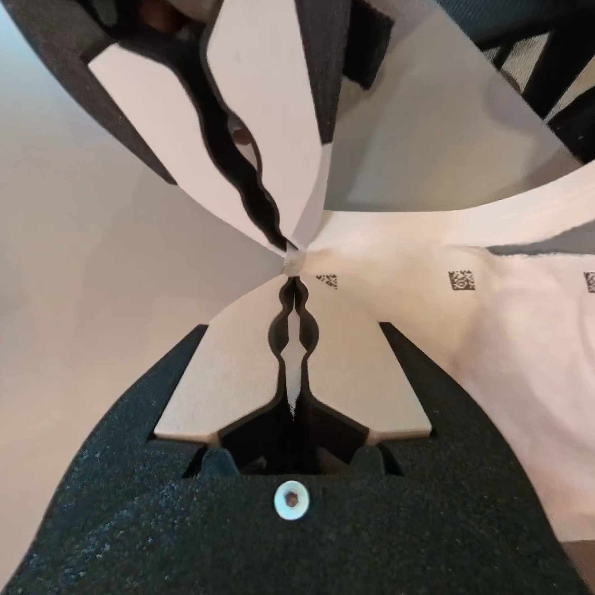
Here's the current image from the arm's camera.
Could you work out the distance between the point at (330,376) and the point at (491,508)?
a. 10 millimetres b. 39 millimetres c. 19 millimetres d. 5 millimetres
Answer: b. 39 millimetres
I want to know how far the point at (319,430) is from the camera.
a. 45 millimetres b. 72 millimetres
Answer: b. 72 millimetres
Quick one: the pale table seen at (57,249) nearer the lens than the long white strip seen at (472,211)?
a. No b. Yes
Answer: a. No
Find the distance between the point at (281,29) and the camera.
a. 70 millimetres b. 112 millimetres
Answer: a. 70 millimetres
